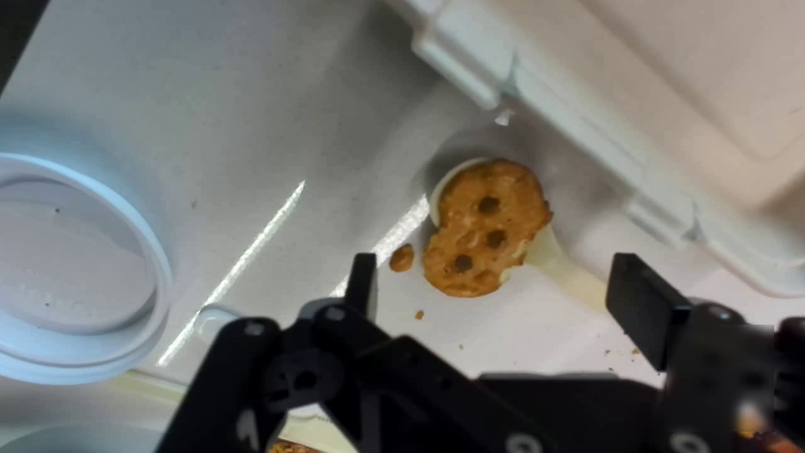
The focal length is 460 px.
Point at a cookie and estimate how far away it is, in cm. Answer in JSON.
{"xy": [487, 233], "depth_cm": 17.2}
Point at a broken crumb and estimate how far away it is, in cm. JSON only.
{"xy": [402, 258], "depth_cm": 18.5}
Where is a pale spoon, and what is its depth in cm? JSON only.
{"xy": [565, 274], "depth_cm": 19.4}
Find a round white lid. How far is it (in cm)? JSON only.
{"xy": [75, 270], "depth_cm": 17.8}
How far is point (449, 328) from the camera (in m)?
0.203
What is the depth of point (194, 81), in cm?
15.2
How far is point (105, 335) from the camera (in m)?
0.192
